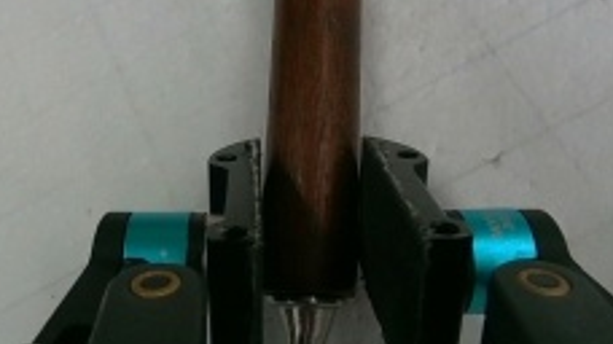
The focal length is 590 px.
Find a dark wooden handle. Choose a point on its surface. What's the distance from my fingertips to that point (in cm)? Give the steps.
Where the fingertips would meet: at (299, 202), depth ~ 11.2 cm
Dark wooden handle: at (315, 76), depth ~ 9.2 cm
Forward = object depth - fingertip depth = 9.2 - 11.2 = -2.0 cm
Right of the fingertips ~ 0.1 cm
Down from the fingertips ~ -2.1 cm
Distance = sqrt(forward**2 + right**2 + down**2) = sqrt((-2.0)**2 + 0.1**2 + (-2.1)**2) = 2.9 cm
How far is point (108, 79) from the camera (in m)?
0.136
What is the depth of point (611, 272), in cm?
10.1
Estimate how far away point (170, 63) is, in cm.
13.3
